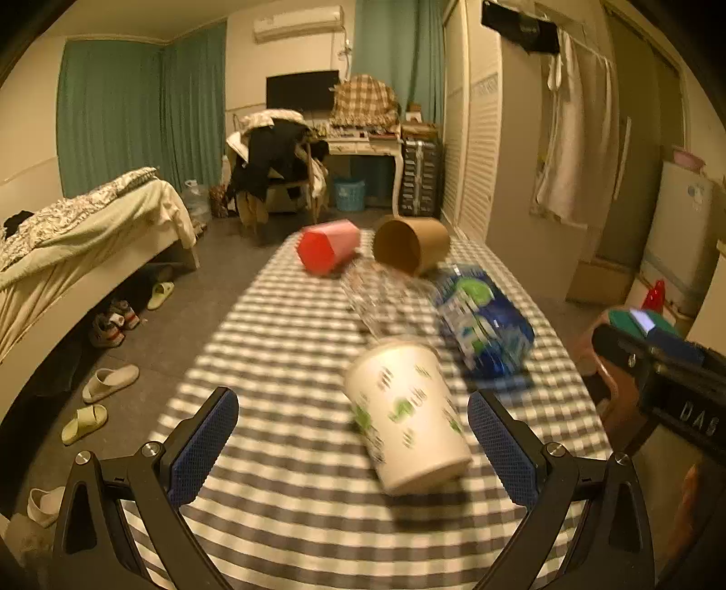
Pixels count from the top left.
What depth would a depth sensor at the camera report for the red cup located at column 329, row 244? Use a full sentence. Along the camera's viewing axis, the red cup located at column 329, row 244 is 36.4 centimetres out.
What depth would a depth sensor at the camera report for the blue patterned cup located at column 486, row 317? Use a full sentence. Along the camera's viewing axis, the blue patterned cup located at column 486, row 317 is 20.5 centimetres out.
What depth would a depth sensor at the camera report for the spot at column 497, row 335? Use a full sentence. Along the camera's viewing axis, the spot at column 497, row 335 is 19.3 centimetres out.
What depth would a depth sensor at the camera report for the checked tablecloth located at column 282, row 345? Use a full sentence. Along the camera's viewing axis, the checked tablecloth located at column 282, row 345 is 26.8 centimetres out.
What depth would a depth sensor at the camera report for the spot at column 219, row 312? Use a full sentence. Along the camera's viewing axis, the spot at column 219, row 312 is 118.4 centimetres out.
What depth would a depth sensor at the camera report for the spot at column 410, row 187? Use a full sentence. Along the camera's viewing axis, the spot at column 410, row 187 is 212.5 centimetres out.
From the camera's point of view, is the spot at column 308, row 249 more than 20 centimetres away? yep
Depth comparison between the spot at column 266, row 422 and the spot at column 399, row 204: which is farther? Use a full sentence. Ranking the spot at column 266, row 422 and the spot at column 399, row 204 by depth, the farther comes out as the spot at column 399, row 204.
